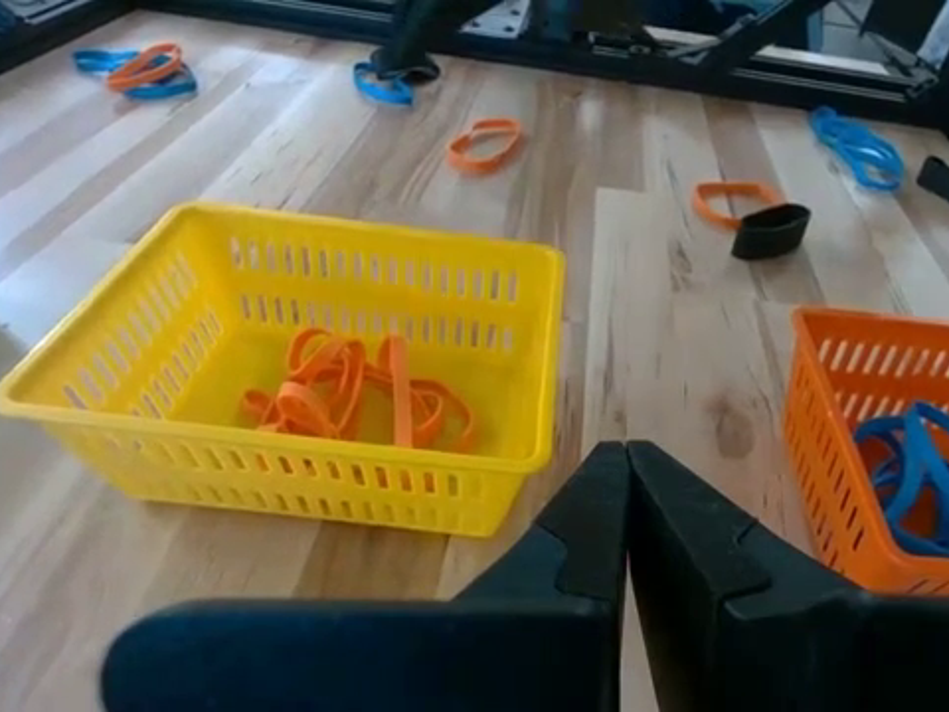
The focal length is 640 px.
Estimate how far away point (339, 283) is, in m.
0.263
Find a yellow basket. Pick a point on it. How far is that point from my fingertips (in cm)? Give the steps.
Where the fingertips would meet: pixel (631, 473), depth ≈ 11.0 cm
Yellow basket: pixel (240, 275), depth ≈ 26.1 cm
Forward = object depth - fingertip depth = 26.1 - 11.0 = 15.1 cm
Right of the fingertips ≈ -14.6 cm
Down from the fingertips ≈ -5.4 cm
Distance = √(forward² + right² + down²) = √(15.1² + (-14.6)² + (-5.4)²) = 21.7 cm
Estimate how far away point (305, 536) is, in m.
0.214
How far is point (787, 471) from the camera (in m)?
0.262
